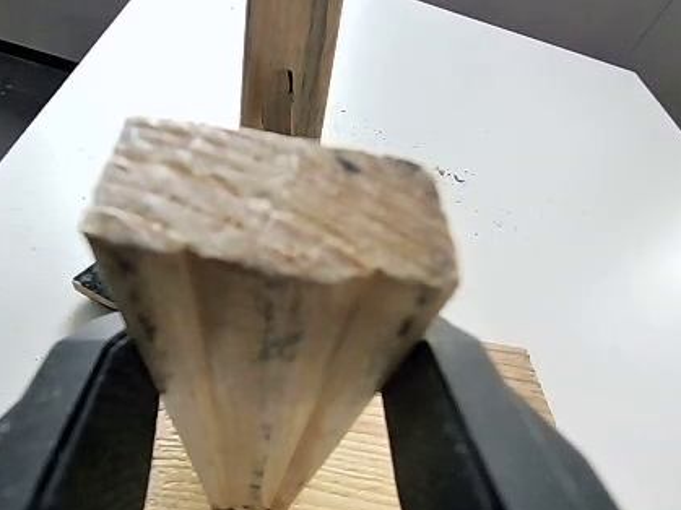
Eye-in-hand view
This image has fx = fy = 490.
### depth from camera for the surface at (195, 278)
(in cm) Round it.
6 centimetres

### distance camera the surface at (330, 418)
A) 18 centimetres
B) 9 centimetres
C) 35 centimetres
B)

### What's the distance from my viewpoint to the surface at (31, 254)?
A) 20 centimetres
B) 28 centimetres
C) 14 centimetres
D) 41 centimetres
B)

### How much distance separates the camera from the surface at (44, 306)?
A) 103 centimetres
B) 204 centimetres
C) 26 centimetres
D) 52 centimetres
C)

